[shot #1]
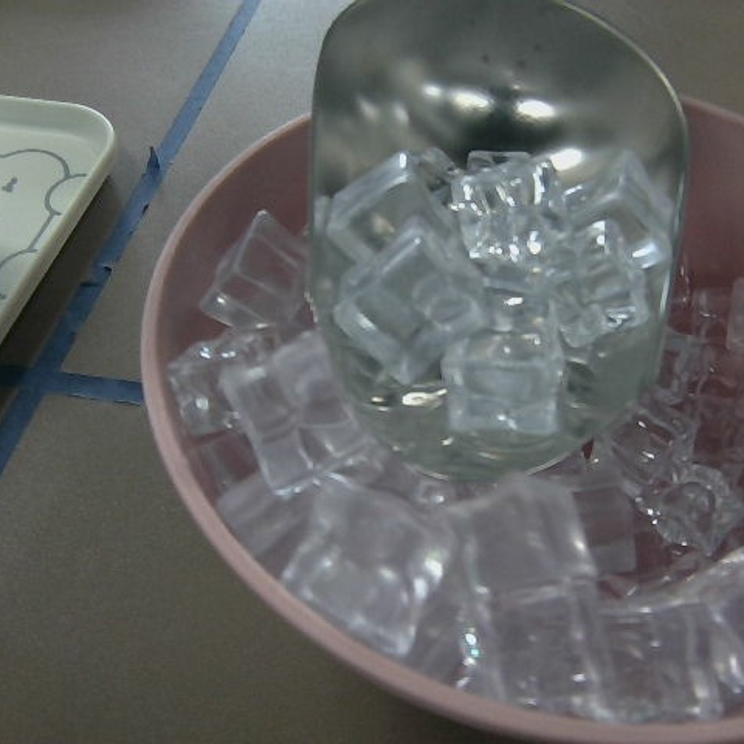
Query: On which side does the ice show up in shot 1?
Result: left
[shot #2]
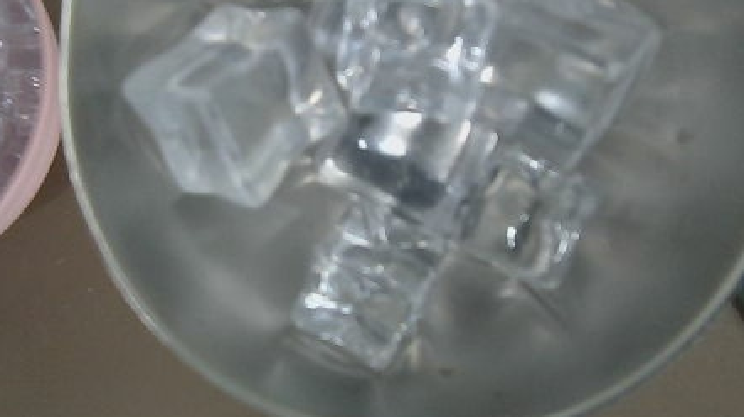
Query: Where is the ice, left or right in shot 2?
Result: left
